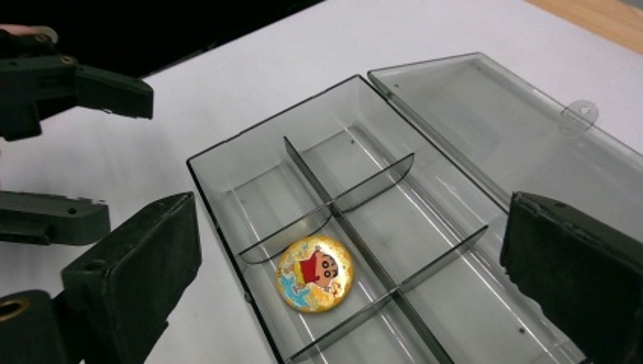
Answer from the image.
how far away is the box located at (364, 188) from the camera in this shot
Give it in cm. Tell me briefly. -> Maybe 19.5 centimeters.
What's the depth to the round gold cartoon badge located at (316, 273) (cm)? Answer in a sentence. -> I'd say 18.2 centimeters.
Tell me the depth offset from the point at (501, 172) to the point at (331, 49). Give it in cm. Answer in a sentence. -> The gap is 9.0 centimeters.
